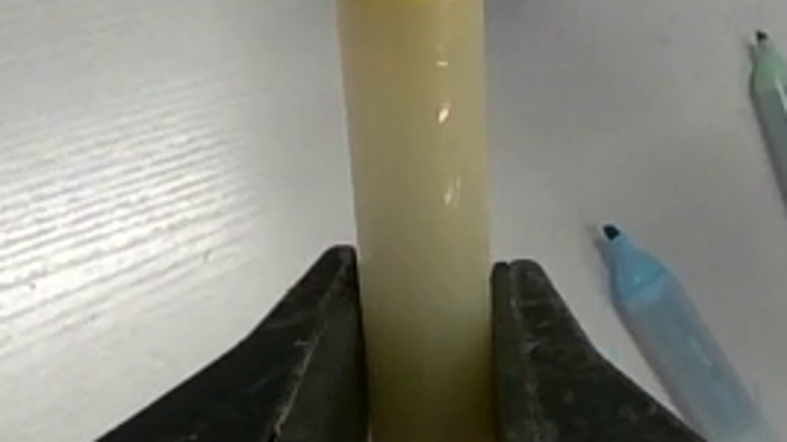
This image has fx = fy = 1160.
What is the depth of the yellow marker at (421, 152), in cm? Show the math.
Actual span ≈ 1.3 cm
Opposite edges: (353, 157), (485, 148)
Span in the image = √((485 - 353)² + (157 - 148)²) = 132 px
Distance from the camera = focal length · actual span / span in the image = 1160 · 1.3 / 132 = 11.4 cm
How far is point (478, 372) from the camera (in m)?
0.101
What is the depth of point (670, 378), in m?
0.401
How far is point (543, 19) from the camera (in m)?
0.454
